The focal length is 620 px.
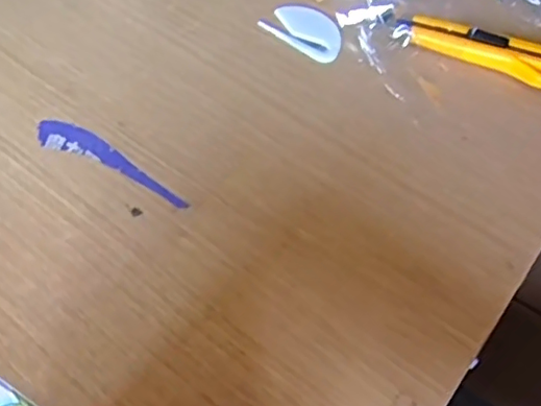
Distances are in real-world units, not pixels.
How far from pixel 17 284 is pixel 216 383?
13.2cm

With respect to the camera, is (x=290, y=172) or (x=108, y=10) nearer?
(x=290, y=172)

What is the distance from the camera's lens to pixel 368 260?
39.0 centimetres

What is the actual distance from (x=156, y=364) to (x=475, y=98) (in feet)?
0.981

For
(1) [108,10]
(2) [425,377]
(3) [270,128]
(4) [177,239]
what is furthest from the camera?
(1) [108,10]

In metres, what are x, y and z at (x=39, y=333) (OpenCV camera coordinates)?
(-0.131, 0.074, 0.351)

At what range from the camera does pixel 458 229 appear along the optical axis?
40.4cm

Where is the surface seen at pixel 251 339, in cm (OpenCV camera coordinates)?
(-1.1, 7.8, 35.7)

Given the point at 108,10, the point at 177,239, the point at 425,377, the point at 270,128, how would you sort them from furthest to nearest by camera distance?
the point at 108,10, the point at 270,128, the point at 177,239, the point at 425,377

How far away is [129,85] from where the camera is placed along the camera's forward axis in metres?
0.466

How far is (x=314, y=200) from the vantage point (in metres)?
0.413

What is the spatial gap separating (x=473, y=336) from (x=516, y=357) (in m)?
0.602

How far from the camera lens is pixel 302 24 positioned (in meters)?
0.506

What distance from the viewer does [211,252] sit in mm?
388

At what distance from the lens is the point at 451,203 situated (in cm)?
41.9

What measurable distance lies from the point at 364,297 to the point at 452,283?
0.056 meters

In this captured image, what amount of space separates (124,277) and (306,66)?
0.719ft

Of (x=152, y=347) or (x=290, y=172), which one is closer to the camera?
(x=152, y=347)

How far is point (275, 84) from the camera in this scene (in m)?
0.471

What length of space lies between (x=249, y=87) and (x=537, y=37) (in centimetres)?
23.3

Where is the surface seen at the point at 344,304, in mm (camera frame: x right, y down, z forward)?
(44, 60, 373)

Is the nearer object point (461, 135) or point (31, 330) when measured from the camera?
point (31, 330)

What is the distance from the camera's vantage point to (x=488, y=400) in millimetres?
1014
